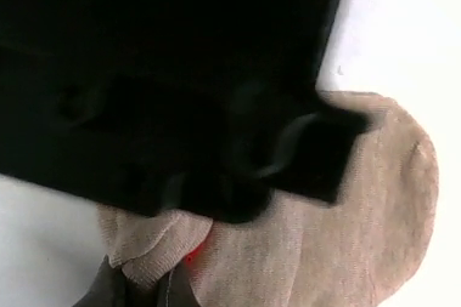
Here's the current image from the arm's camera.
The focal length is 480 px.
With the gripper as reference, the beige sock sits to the right.
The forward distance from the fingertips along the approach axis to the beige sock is 11 millimetres.
